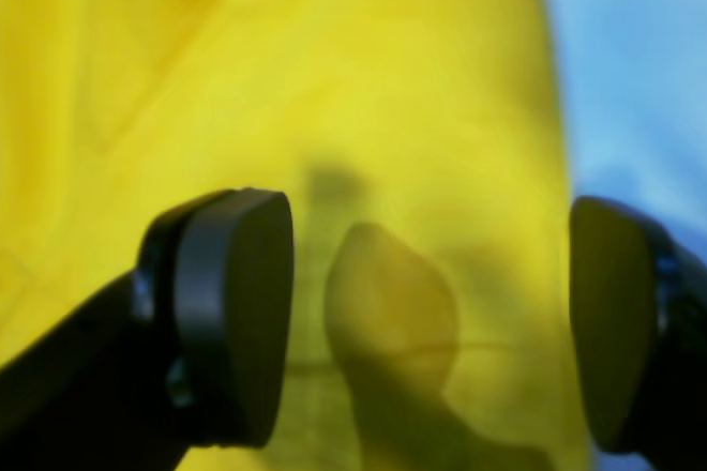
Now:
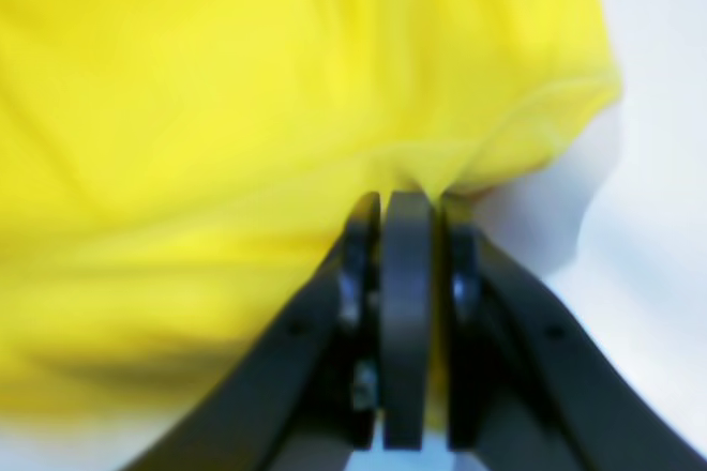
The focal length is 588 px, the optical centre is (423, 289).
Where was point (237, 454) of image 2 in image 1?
on the gripper
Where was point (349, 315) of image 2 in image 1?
on the gripper
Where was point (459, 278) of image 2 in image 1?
on the gripper
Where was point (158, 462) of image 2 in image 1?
on the gripper
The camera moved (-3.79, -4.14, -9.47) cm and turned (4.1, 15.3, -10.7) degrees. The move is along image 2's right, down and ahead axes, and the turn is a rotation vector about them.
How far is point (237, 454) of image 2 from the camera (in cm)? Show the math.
Same point in image 1: it moves with the camera, so can't triangulate
Depth ≈ 6.4 cm
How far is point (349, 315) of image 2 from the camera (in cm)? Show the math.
Same point in image 1: it moves with the camera, so can't triangulate
Depth ≈ 8.9 cm
